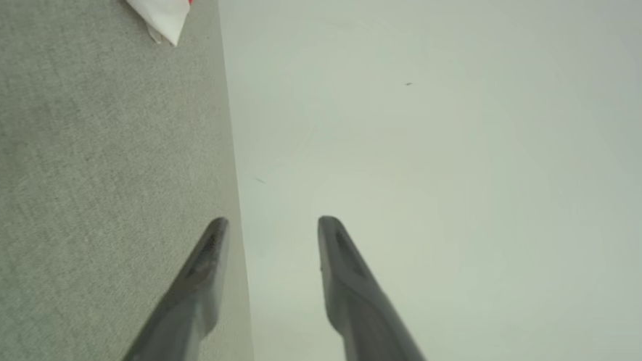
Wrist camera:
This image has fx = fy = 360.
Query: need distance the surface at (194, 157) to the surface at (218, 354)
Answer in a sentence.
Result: My estimate is 247 mm.
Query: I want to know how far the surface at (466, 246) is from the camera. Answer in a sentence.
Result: Its depth is about 608 mm.
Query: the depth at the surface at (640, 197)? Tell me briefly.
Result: 577 mm from the camera.
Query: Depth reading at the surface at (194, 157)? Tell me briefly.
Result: 305 mm from the camera.
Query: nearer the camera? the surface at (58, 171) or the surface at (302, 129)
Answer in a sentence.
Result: The surface at (58, 171) is closer.
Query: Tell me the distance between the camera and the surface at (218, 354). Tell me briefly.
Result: 394 mm, roughly.
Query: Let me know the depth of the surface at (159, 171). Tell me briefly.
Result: About 228 mm.
